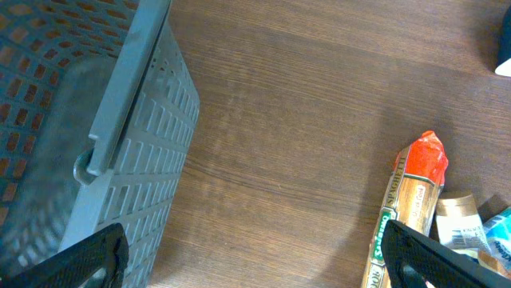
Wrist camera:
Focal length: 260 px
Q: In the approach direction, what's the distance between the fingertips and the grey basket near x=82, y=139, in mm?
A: Around 300 millimetres.
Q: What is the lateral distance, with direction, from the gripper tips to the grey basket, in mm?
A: Left 278 millimetres.
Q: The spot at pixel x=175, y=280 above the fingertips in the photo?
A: No.
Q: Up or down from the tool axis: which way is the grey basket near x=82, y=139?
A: Down.
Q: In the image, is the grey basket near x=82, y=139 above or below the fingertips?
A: Above.
